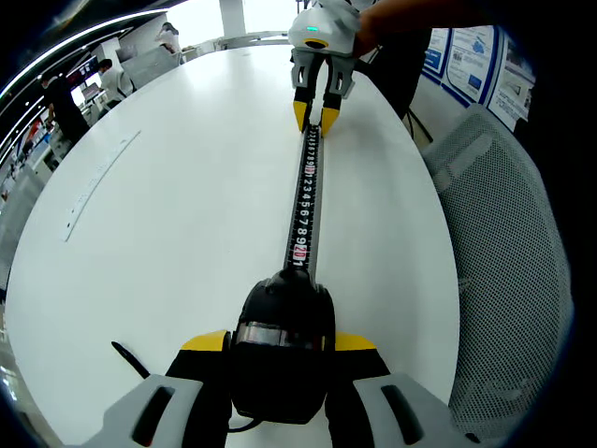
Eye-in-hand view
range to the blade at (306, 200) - 21 cm
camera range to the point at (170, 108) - 37 cm
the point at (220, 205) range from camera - 20 cm
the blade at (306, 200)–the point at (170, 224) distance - 15 cm
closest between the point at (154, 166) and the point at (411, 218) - The point at (411, 218)
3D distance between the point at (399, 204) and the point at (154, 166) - 35 cm
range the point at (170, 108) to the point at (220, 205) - 42 cm
